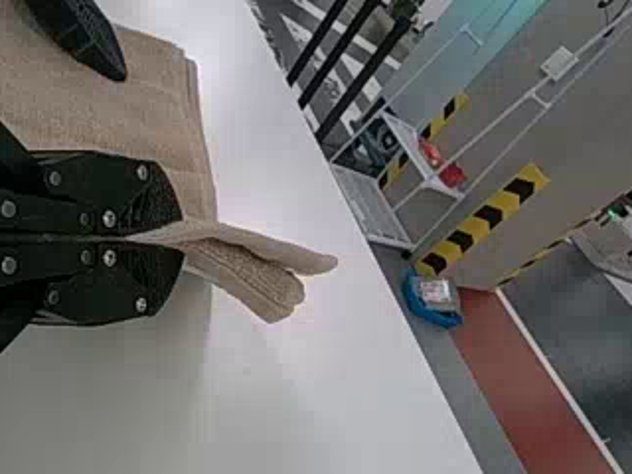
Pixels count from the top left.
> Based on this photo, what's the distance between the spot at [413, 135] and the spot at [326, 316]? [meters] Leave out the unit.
2.03
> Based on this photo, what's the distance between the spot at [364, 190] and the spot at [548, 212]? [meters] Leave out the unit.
0.97
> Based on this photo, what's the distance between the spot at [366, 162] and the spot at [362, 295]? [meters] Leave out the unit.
2.50
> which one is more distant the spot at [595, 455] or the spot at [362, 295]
spot at [595, 455]
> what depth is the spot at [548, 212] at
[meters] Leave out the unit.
2.18
